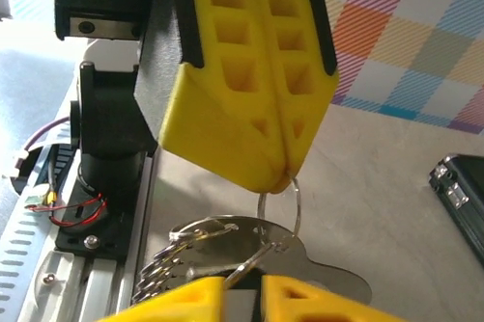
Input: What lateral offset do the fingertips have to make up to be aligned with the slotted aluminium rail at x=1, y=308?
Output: 8.0 in left
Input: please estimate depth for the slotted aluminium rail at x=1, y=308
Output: 12.6 in
